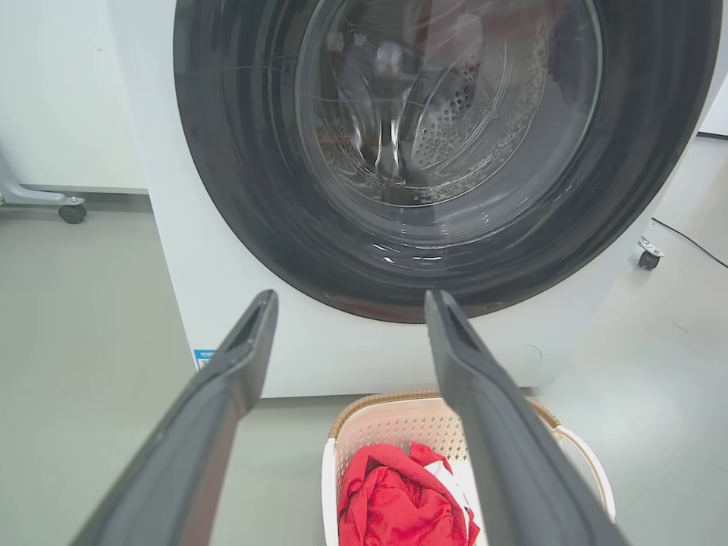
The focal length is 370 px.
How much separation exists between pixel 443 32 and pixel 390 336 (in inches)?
14.38

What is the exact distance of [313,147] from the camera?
39.4 centimetres

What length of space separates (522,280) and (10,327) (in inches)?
35.89

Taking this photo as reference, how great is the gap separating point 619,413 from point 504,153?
23.20 inches

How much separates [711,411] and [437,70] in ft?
2.910

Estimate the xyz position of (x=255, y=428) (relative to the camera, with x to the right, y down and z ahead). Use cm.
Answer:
(-17.2, 24.8, 57.2)

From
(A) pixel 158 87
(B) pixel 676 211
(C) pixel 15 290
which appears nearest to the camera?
(A) pixel 158 87

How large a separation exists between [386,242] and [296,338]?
192 mm

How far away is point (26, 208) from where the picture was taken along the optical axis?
1.052 metres

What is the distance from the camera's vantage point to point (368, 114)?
1.332 feet

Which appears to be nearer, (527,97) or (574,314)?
(527,97)

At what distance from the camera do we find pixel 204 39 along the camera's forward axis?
0.298 meters

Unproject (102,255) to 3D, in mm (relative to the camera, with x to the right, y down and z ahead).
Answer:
(-656, -43, 901)

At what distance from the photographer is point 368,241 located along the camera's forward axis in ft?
1.439

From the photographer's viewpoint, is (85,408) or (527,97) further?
(85,408)

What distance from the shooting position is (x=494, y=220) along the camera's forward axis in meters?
0.456

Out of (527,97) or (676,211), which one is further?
(676,211)

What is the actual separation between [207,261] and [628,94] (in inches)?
18.76

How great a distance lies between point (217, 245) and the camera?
1.389ft

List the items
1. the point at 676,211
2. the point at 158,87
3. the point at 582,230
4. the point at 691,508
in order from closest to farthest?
the point at 158,87 → the point at 582,230 → the point at 691,508 → the point at 676,211

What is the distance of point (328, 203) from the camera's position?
0.419 m

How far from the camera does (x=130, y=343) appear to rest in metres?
0.682

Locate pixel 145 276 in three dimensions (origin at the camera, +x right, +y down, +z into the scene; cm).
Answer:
(-51.7, 0.8, 85.5)
